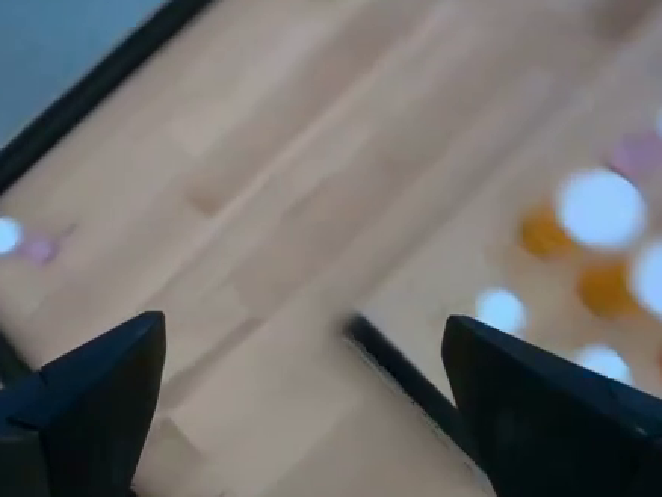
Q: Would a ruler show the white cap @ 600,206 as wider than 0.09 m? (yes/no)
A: no
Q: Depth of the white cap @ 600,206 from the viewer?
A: Roughly 28.3 cm.
